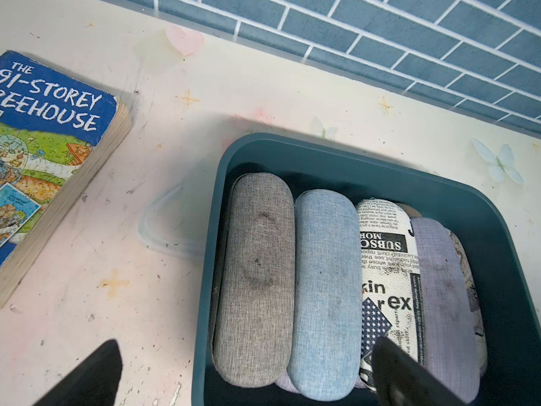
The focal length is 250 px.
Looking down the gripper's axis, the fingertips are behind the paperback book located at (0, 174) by 13.6 cm.
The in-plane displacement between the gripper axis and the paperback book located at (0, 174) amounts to 20.6 cm left and 0.7 cm up.
